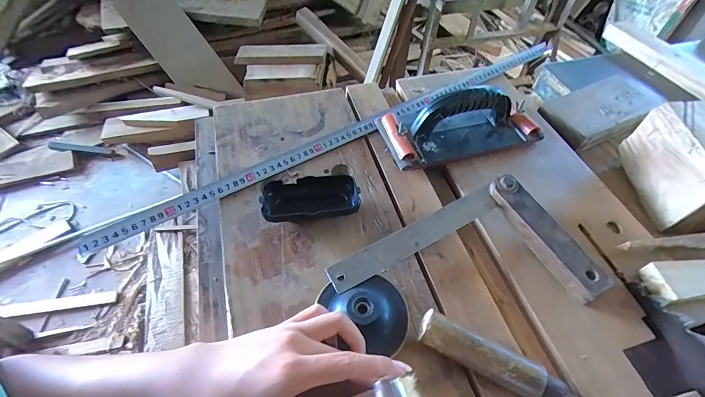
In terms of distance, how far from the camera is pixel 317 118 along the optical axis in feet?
1.711

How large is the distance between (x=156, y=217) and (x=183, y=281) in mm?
1040

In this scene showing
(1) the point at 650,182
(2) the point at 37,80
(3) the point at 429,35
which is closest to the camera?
(1) the point at 650,182

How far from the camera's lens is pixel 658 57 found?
2.644 ft

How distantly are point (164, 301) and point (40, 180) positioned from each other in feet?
3.565

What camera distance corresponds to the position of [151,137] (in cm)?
179.5

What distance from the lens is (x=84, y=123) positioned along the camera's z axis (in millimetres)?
1992

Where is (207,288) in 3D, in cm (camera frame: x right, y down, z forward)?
(-15.6, 9.6, 37.3)

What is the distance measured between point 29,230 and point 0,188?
1.368 feet

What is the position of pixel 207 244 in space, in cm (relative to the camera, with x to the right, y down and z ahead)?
(-16.8, 5.3, 40.4)

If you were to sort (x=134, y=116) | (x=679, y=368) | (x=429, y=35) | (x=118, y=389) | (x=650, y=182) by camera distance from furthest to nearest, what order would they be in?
(x=134, y=116) > (x=429, y=35) > (x=650, y=182) > (x=679, y=368) > (x=118, y=389)

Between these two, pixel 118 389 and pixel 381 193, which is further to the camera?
pixel 381 193

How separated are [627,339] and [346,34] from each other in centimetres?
230.9

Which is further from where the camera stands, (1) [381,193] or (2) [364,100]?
(2) [364,100]

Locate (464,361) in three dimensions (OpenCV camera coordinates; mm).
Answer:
(96, 140, 299)

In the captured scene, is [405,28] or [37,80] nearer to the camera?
[405,28]

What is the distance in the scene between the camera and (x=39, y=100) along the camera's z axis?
2.007 m

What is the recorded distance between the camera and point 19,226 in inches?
60.93

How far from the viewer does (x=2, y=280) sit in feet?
4.365

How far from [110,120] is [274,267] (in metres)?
1.951

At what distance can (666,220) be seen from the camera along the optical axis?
44.4cm

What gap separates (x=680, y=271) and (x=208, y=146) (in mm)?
592

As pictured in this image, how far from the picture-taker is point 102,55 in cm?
206.3
